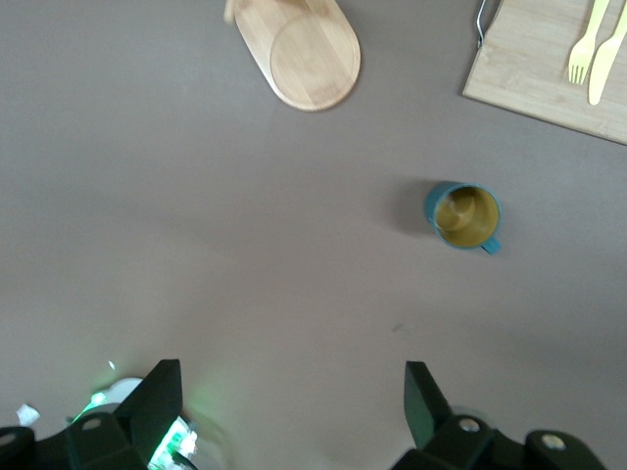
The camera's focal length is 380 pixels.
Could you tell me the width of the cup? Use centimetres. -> roughly 9.6 cm
